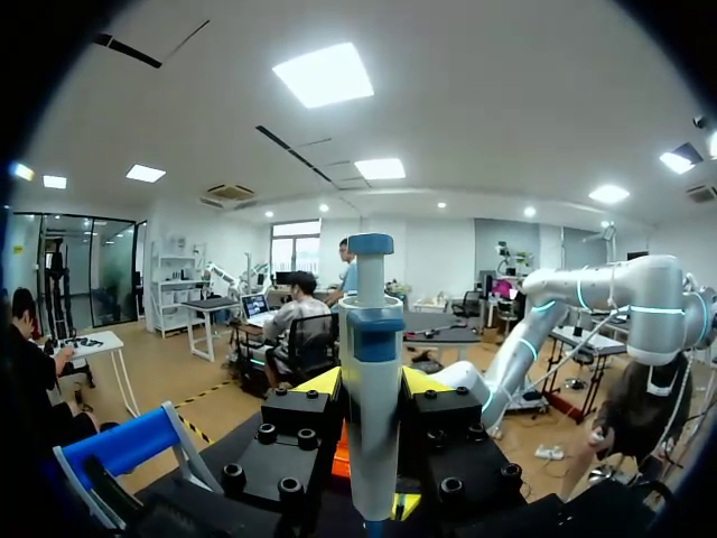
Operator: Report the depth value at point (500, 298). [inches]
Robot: The camera sees point (500, 298) at a depth of 167.9 inches.
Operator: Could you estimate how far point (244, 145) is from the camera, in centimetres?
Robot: Point (244, 145) has a depth from the camera of 205.6 centimetres.
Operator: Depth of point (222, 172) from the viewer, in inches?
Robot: Point (222, 172) appears at a camera distance of 103.3 inches.
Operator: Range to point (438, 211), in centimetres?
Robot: The range from the camera to point (438, 211) is 467.1 centimetres.
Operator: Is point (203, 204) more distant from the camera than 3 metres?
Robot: yes
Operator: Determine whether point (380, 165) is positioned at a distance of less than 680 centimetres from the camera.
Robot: yes
